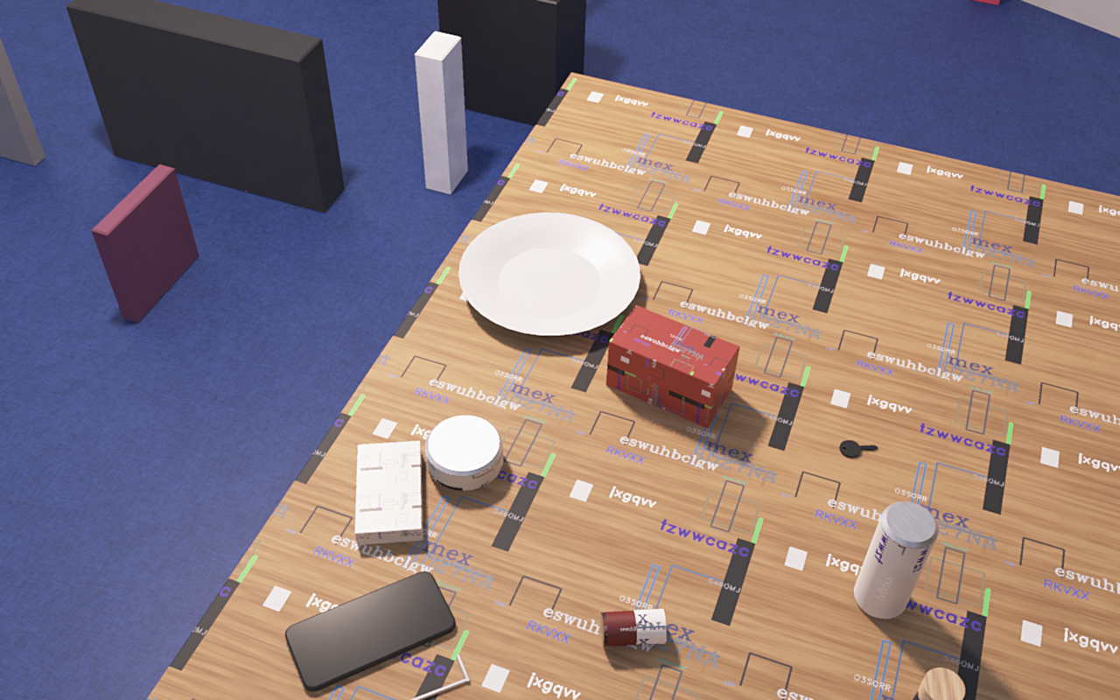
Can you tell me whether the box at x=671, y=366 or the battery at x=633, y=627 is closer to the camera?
The battery.
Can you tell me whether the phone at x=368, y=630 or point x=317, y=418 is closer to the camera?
The phone at x=368, y=630.
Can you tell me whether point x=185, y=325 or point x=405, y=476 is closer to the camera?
Point x=405, y=476.
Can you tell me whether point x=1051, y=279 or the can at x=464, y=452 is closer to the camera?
The can at x=464, y=452.
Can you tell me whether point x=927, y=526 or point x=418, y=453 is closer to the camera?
Point x=927, y=526.
